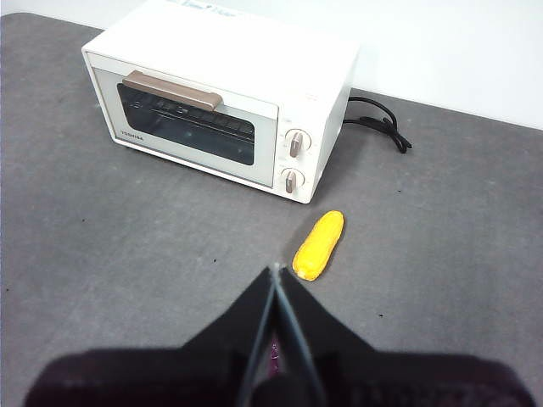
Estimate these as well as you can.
Grasp planning: width of the corn? In m, please. Reply in plain English. In reality, the corn is 0.039m wide.
